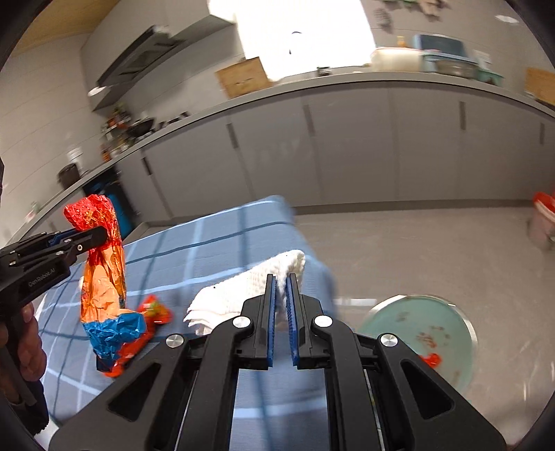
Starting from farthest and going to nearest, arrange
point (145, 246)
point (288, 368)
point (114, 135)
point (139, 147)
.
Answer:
1. point (114, 135)
2. point (139, 147)
3. point (145, 246)
4. point (288, 368)

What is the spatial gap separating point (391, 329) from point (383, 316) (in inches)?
2.67

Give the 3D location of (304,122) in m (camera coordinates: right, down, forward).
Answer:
(0.132, -0.524, 0.970)

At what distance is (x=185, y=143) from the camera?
1207mm

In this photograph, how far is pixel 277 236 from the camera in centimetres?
37.3

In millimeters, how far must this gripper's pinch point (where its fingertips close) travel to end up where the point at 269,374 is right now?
120

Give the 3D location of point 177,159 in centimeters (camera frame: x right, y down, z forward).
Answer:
(-68.1, -46.9, 129.2)

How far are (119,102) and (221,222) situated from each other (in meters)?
2.530

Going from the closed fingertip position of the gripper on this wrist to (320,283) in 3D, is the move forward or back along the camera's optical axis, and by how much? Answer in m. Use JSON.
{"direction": "forward", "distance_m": 0.153}

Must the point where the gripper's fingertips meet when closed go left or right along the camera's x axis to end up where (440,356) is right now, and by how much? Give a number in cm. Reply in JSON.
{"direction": "right", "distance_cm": 31.1}

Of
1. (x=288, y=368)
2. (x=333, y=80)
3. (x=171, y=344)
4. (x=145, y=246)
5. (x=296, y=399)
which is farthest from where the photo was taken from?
(x=333, y=80)

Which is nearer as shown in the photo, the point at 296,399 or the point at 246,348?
the point at 246,348

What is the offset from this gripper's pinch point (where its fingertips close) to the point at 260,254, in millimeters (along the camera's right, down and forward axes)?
(-29, 6, 210)

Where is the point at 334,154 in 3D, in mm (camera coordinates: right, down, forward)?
(290, -378, 1028)

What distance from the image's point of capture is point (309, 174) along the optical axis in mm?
1137

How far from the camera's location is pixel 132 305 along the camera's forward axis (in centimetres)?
30.3

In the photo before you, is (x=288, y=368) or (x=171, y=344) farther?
(x=288, y=368)

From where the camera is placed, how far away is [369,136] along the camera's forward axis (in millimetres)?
917

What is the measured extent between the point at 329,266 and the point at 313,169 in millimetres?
519

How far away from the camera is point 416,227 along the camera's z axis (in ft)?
3.174

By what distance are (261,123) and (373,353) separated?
3.727ft

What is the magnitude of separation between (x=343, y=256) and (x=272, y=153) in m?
0.654

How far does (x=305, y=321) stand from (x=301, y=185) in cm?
115.1

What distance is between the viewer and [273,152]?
3.660ft

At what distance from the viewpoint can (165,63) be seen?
1343 millimetres

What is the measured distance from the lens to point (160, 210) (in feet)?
5.416
